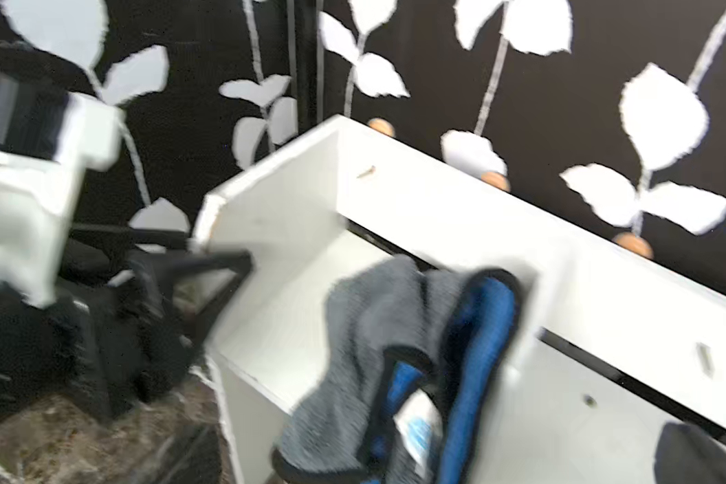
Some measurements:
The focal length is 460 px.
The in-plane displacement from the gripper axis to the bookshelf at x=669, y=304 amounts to 0.144 meters to the right and 0.102 meters down.
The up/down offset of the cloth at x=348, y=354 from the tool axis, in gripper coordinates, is 0.126 meters down.
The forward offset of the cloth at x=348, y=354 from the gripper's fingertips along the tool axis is 0.143 meters.
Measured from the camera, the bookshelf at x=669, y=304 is 0.283 meters away.
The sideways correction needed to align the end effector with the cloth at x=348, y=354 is 0.051 meters to the left.
